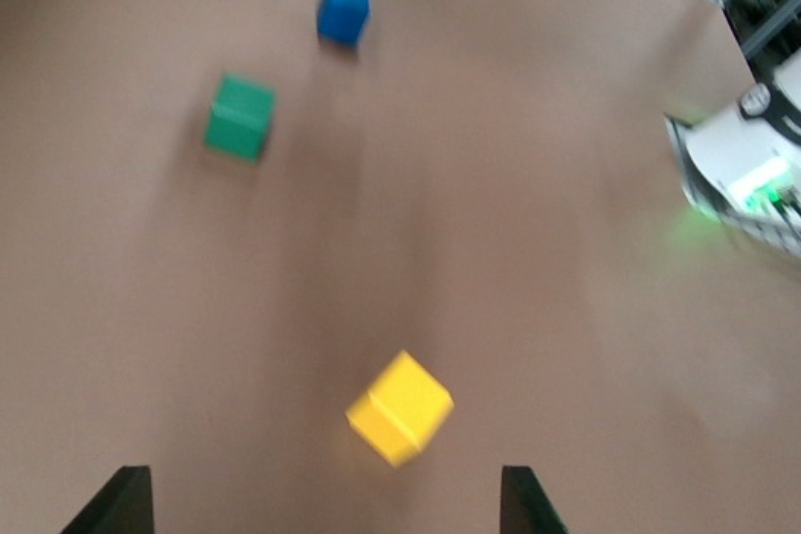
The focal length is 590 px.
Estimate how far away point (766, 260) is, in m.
0.809
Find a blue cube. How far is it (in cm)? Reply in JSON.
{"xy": [342, 11], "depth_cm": 66.1}
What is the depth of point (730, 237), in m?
0.805
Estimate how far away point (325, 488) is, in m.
0.416
